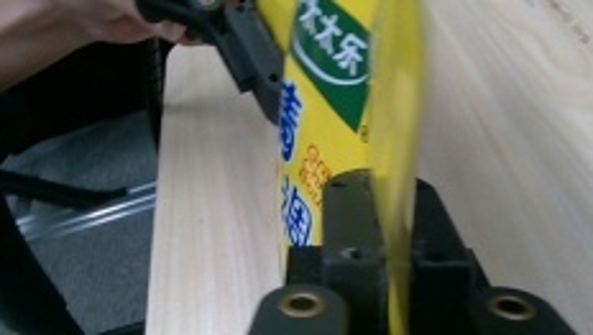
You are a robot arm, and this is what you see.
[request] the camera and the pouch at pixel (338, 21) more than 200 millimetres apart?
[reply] no
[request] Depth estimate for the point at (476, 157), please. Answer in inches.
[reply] Looking through the camera, the point at (476, 157) is about 11.0 inches away.
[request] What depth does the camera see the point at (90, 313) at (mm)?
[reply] Measured from the camera, the point at (90, 313) is 1178 millimetres away.
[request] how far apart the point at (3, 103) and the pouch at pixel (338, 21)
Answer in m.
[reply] Taking depth into account, the point at (3, 103) and the pouch at pixel (338, 21) are 0.368 metres apart.
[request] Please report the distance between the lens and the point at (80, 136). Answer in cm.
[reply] Relative to the camera, the point at (80, 136) sits at a depth of 158.4 centimetres.
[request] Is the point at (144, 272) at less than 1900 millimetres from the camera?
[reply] yes
